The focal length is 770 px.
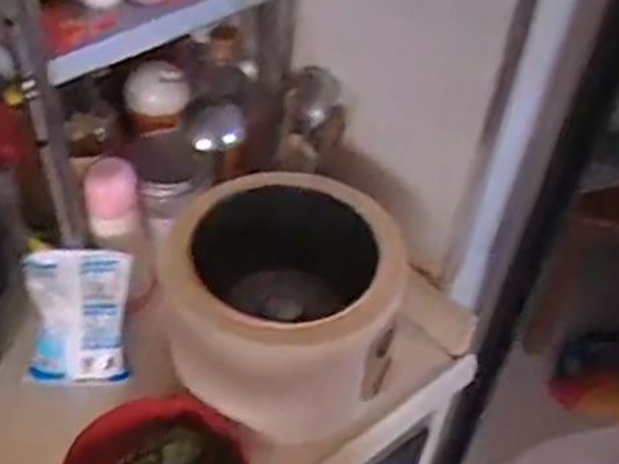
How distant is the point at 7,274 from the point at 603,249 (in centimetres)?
109.8

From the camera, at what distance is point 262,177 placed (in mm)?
729

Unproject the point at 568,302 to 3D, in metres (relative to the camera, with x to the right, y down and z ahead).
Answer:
(0.500, 0.138, 1.575)

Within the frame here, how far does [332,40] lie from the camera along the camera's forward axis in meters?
0.93

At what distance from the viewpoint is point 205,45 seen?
30.08 inches

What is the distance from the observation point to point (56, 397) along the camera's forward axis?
0.79 metres

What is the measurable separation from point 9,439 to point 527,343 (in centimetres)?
117.2

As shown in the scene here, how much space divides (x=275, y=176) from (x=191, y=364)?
198 millimetres

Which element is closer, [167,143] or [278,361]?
[278,361]

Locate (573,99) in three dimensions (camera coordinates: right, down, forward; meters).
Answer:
(0.226, -0.115, 0.701)

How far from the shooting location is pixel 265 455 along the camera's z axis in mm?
714

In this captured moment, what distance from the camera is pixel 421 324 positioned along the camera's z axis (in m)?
0.80

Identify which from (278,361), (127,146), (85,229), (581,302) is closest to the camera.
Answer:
(278,361)

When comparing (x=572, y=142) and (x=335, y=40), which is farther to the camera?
(x=335, y=40)

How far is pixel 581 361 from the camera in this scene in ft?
5.55

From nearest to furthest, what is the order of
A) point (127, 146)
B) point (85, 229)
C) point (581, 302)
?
point (85, 229) < point (127, 146) < point (581, 302)

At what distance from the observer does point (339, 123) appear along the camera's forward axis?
77.7cm

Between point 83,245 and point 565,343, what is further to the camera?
point 565,343

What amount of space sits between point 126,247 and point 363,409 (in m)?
0.28

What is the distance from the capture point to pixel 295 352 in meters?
0.61

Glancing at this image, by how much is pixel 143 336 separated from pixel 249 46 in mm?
342

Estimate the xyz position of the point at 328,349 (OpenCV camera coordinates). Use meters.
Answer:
(0.014, 0.094, 0.618)

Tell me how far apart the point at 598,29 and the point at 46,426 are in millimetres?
635
